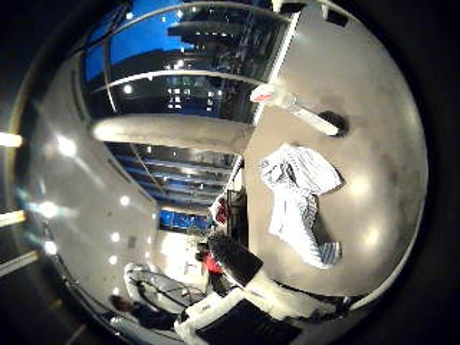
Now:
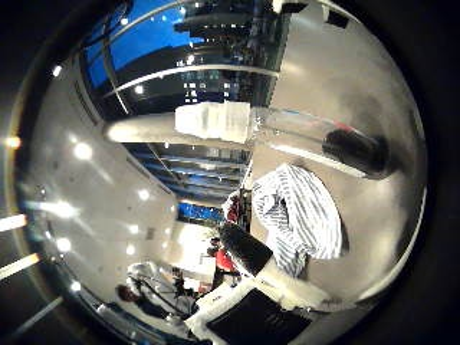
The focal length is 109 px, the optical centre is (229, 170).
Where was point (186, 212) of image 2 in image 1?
[166, 220]
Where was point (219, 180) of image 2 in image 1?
[201, 186]
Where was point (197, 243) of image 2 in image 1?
[181, 252]
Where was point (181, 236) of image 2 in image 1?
[164, 245]
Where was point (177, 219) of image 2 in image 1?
[158, 227]
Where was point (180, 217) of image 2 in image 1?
[161, 226]
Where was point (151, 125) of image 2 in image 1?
[140, 125]
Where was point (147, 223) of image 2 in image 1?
[128, 231]
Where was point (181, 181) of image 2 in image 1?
[163, 187]
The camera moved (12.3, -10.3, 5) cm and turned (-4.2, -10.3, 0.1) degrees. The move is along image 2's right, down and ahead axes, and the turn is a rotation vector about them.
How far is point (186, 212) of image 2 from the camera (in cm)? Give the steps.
In image 1: (166, 220)
Lens distortion: too large to triangulate
Estimated depth: about 661.1 cm
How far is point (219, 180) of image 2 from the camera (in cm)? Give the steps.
In image 1: (201, 186)
Lens distortion: small
With the camera's turn undone = (201, 186) rotated by (4.2, 10.3, -0.1) degrees = (221, 178)
Parallax in x = 221 - 219 = 2 px, too small to triangulate
Estimated depth: about 537.3 cm
